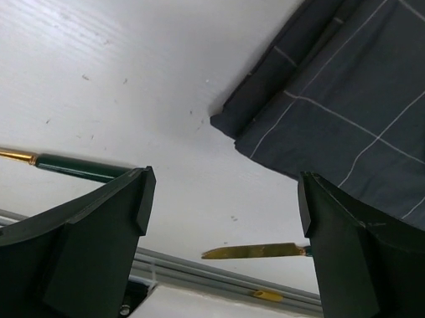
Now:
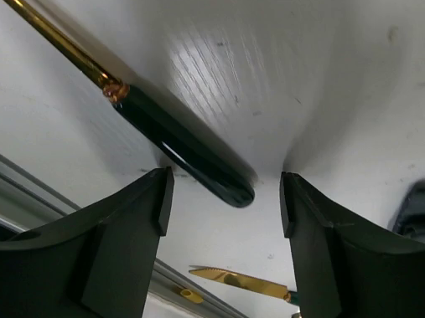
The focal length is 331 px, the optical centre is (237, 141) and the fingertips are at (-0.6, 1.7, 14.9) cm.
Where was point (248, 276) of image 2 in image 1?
[251, 246]
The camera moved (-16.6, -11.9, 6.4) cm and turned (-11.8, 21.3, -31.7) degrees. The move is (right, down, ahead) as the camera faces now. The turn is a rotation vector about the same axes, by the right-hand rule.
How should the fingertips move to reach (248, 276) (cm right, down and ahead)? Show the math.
In image 1: (251, 246)
Lens distortion: small
With the camera's turn undone = (251, 246) rotated by (11.8, -21.3, 31.7) degrees = (89, 140)
Disparity in x = 89 - 248 = -159 px
Pixels from centre = 89 - 237 = -148 px
Depth = (focal length × move right - pixels from centre × move ahead) / disparity = (331 × (-16.6) - (-148) × 6.4) / (-159) = (-5494.6 - (-947.2)) / (-159) = -4547.4 / (-159) = 28.6 cm
Right of the camera = (x - centre x) × depth / focal length = (248 - 237) × 28.6 / 331 = 1.0 cm
Down from the camera = (y - centre y) × depth / focal length = (276 - 141) × 28.6 / 331 = 11.7 cm
From the fingertips = (right, down, depth) - fingertips = (1.0, 11.7, 28.6) - (-0.6, 1.7, 14.9) = (1.6, 10.0, 13.7) cm
Between the fingers? no
